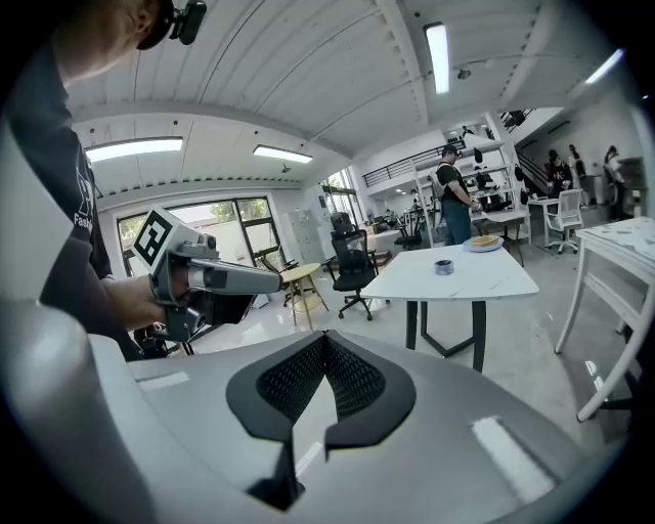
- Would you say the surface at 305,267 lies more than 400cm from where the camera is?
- no
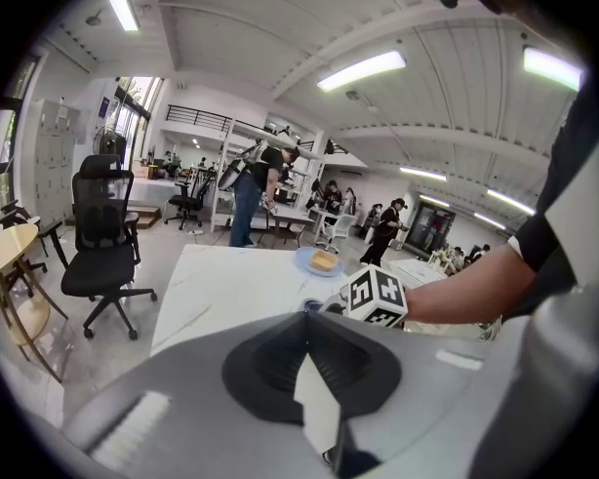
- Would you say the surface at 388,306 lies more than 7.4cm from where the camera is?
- yes
